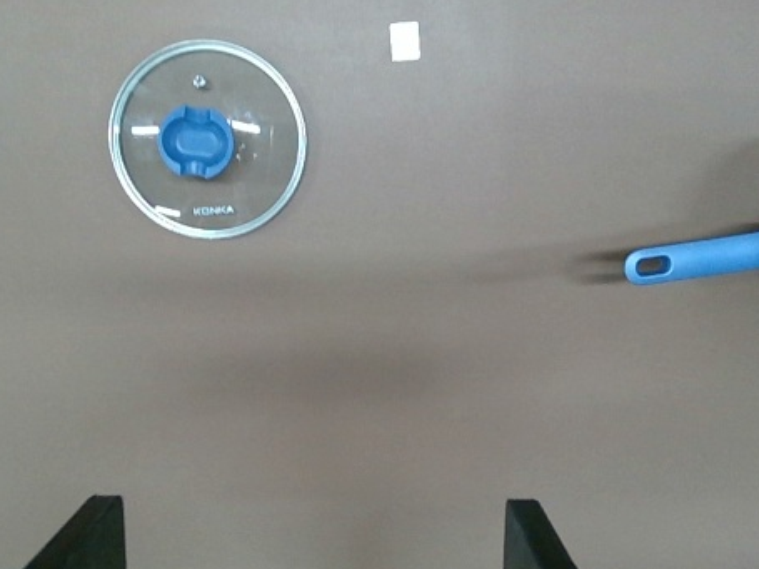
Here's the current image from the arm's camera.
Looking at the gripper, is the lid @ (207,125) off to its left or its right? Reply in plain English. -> Relative to the end effector, the lid @ (207,125) falls on the left.
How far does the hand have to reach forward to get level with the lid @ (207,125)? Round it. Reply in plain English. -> Depth-wise, along the approach, the lid @ (207,125) lies in front of the fingers by 38 centimeters.
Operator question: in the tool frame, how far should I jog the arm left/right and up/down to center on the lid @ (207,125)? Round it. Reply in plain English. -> The in-plane displacement from the gripper axis to the lid @ (207,125) amounts to 11 centimeters to the left and 15 centimeters up.
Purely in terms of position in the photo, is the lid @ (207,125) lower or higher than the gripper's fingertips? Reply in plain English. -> In the photo, the lid @ (207,125) appears higher than the gripper's fingertips.
